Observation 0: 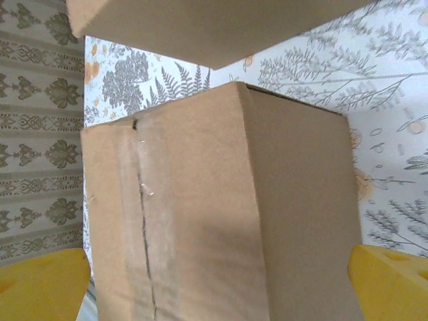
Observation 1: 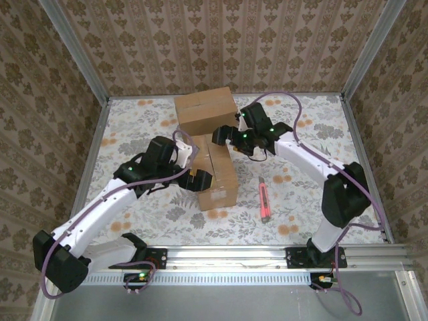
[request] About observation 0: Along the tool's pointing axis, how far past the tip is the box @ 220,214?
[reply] 0.6 in more.
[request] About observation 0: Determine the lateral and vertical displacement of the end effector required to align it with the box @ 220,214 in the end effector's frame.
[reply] About 0.0 in to the right and 0.4 in up.
